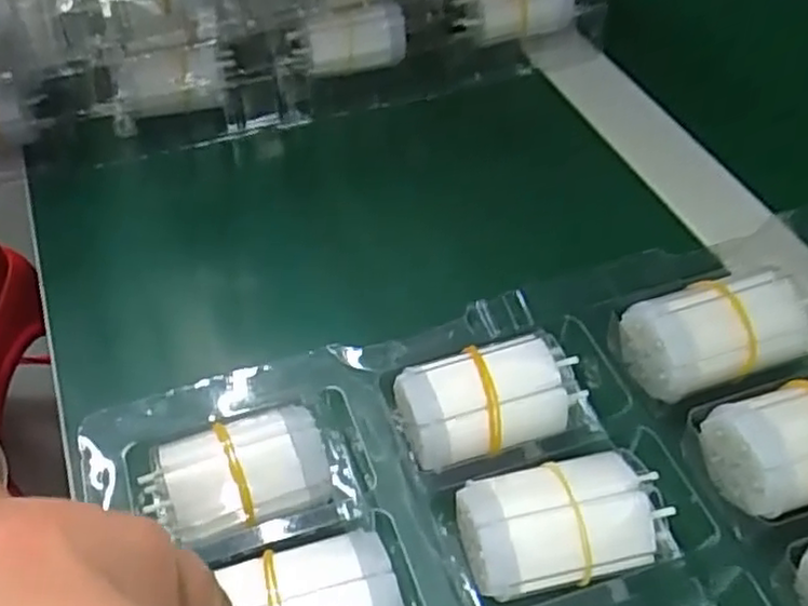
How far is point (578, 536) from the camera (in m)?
0.232
